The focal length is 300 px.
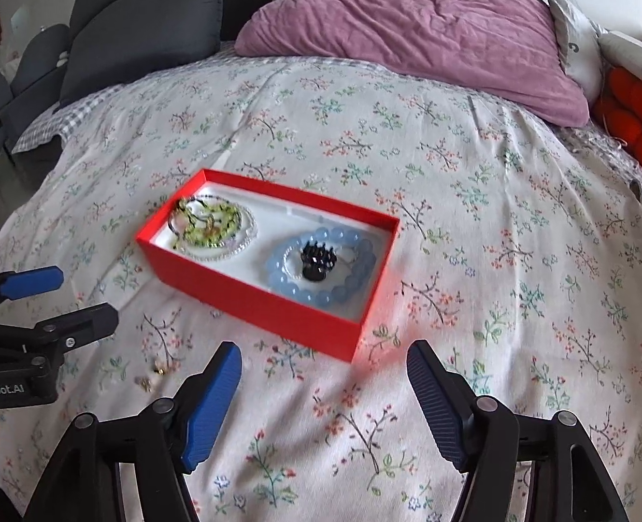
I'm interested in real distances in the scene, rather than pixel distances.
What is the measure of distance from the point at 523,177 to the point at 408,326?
0.858 ft

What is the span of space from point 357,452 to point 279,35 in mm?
701

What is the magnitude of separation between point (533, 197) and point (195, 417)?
1.263 ft

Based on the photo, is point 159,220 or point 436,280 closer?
point 159,220

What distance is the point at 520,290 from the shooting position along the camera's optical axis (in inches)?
8.82

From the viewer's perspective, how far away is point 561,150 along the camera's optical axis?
1.125 feet

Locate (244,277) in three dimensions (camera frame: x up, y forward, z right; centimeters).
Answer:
(-1.1, 19.9, -5.3)

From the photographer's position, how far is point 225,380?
3.72 inches

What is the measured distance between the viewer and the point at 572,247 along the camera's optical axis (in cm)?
24.6

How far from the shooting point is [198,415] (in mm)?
70

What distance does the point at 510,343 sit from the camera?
7.67 inches

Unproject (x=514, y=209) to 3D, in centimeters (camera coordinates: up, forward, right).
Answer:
(5.9, 27.5, 21.3)

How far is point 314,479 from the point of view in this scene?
0.471ft

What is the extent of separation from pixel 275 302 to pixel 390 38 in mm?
575

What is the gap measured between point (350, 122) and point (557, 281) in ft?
0.992

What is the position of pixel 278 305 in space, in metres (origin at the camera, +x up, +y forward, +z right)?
(-0.026, 0.172, -0.025)

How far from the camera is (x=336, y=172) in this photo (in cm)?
30.5

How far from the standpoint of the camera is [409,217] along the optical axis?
0.271 metres

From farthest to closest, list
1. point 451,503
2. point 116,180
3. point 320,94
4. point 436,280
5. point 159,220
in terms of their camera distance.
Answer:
point 320,94, point 116,180, point 436,280, point 159,220, point 451,503

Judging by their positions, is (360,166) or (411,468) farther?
(360,166)

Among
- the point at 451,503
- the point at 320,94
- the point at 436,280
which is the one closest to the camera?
the point at 451,503

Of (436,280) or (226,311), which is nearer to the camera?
(226,311)

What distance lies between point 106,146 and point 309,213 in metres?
0.481
